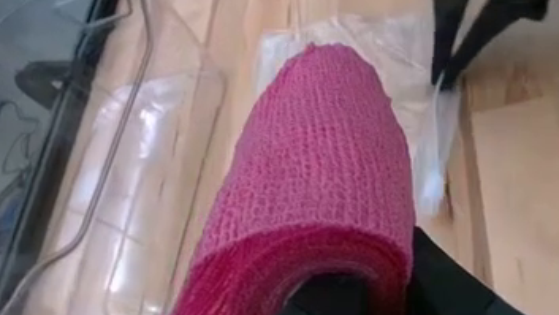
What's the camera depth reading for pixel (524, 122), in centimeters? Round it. 27
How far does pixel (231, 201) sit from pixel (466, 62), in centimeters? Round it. 25
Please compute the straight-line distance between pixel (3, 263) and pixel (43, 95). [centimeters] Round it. 18
